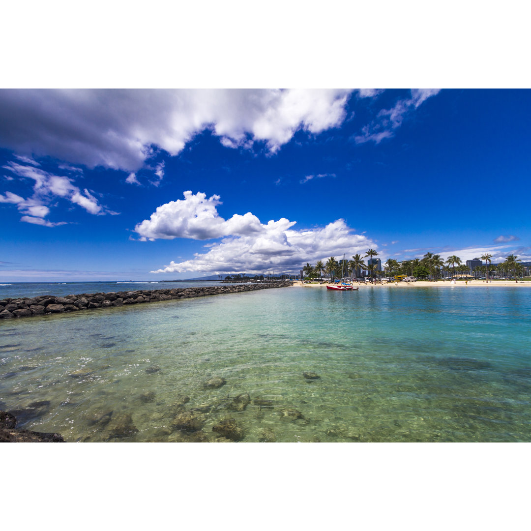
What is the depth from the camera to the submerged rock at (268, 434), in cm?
402.3
